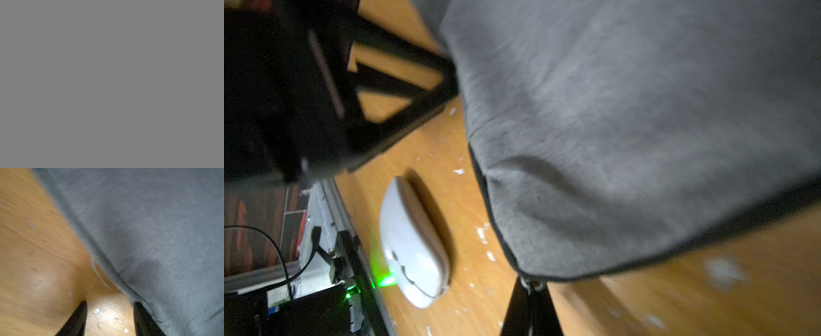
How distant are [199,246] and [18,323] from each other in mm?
189

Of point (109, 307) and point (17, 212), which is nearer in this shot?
point (17, 212)

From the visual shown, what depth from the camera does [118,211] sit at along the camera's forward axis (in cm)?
8.2

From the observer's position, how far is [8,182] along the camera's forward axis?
0.214ft

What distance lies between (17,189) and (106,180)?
7.0 cm

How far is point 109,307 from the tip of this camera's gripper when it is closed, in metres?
0.01

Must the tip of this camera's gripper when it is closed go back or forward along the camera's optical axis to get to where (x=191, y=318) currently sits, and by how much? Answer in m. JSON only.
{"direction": "forward", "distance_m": 0.025}

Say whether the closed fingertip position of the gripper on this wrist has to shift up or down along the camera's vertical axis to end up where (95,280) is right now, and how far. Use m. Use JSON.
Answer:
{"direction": "up", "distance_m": 0.022}

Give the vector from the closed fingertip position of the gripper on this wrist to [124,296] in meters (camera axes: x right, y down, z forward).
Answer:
(0.021, -0.002, 0.014)

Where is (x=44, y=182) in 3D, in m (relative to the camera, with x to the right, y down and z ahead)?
(-0.054, -0.052, 0.071)

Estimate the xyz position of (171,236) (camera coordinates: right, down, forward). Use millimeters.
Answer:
(56, -14, 93)

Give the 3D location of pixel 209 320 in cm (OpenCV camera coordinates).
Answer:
(12.3, 8.1, 12.9)

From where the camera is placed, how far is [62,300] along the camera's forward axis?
0.293 feet

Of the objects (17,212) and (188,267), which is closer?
(17,212)

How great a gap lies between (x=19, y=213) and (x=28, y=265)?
0.135 feet

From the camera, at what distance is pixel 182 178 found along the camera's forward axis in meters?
0.09

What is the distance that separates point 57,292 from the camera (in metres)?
0.09

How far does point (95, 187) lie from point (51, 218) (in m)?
0.04

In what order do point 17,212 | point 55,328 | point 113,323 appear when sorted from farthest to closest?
point 113,323 → point 55,328 → point 17,212

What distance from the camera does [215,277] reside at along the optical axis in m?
0.12

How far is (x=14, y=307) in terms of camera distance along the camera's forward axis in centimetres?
7.7

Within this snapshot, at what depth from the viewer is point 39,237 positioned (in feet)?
0.25

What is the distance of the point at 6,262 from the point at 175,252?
152 millimetres

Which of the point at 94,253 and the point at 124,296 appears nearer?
the point at 94,253

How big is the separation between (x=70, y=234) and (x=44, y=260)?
3.2cm

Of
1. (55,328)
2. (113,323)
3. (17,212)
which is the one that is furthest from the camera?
(113,323)

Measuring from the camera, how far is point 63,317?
92mm
